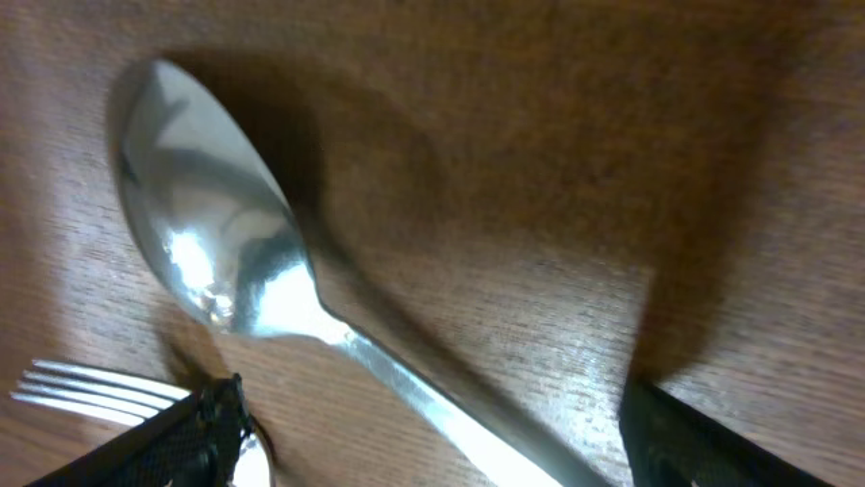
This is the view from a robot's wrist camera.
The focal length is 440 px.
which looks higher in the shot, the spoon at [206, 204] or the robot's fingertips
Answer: the spoon at [206, 204]
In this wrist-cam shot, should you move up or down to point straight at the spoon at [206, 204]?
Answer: up
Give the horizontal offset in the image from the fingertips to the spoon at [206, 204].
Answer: left 0.045 m
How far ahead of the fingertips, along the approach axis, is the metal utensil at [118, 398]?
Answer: approx. 0.029 m
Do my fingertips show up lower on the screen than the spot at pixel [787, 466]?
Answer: no
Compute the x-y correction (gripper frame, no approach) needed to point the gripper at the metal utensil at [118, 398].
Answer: left 0.095 m, down 0.028 m
